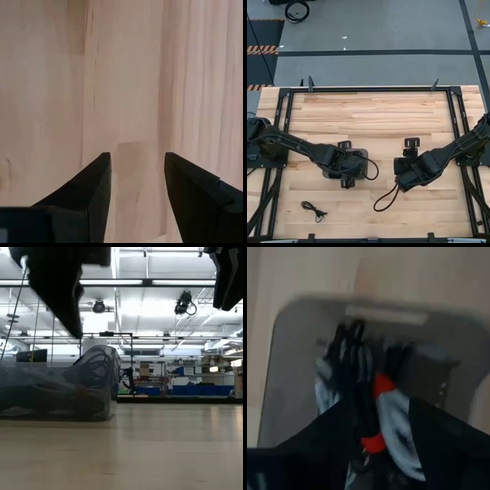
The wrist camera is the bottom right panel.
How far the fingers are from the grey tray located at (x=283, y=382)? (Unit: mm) 132
